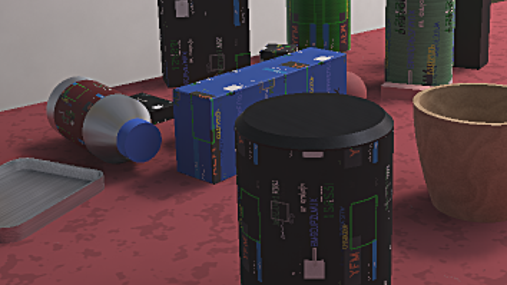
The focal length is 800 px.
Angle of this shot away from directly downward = 70°
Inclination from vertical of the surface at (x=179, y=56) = 0°
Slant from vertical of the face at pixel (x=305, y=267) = 0°
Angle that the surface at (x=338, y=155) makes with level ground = 88°
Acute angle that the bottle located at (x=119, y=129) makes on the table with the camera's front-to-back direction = 36°
